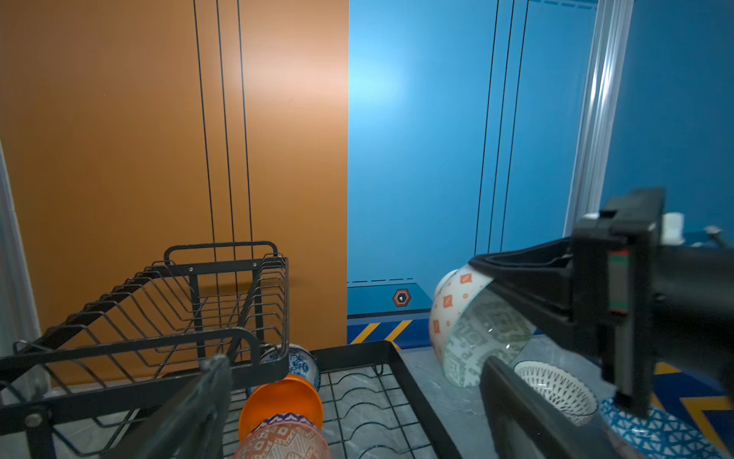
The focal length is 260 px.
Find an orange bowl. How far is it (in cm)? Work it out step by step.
Pixel: (289, 396)
Opposite edges: (241, 412), (320, 399)
Size in pixels = sqrt((320 - 241)^2 + (412 - 399)^2) = 80 px
Actual size ≈ 10.6 cm
Depth = focal length * actual size / size in pixels = 260 * 10.6 / 80 = 34.5 cm
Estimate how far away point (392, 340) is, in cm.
63.8
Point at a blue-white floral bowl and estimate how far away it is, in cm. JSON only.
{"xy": [661, 437], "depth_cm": 36.7}
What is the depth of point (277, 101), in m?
0.504
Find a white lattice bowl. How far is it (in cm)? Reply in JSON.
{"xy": [554, 383], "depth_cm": 46.9}
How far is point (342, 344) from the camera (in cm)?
61.6
